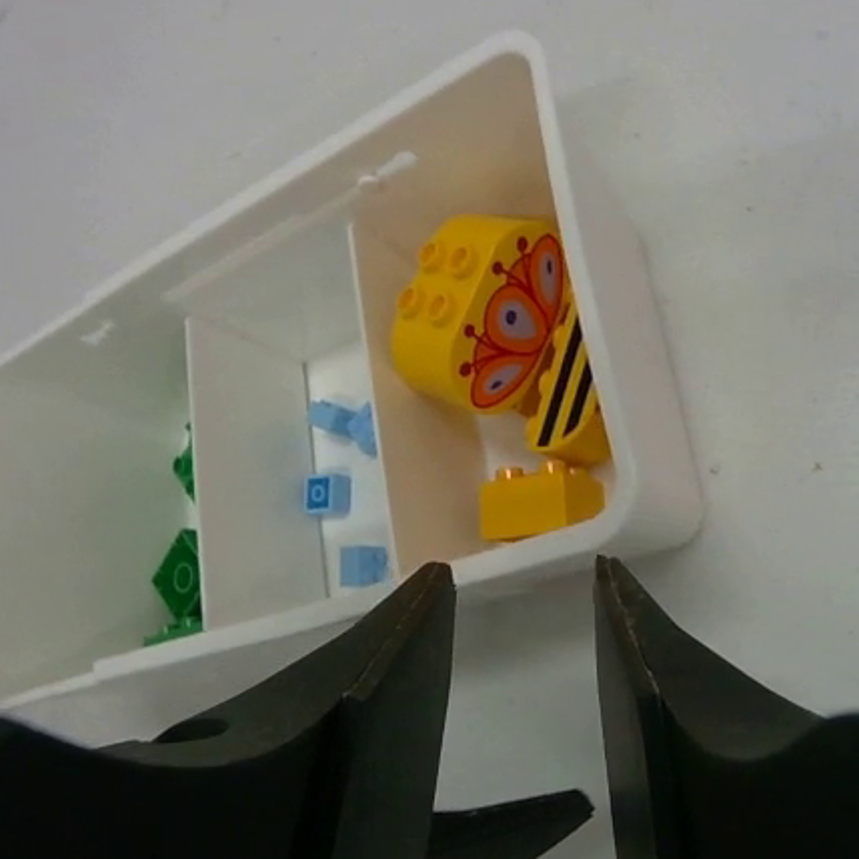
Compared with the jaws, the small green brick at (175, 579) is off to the left.
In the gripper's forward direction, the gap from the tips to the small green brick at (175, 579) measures eleven centimetres.
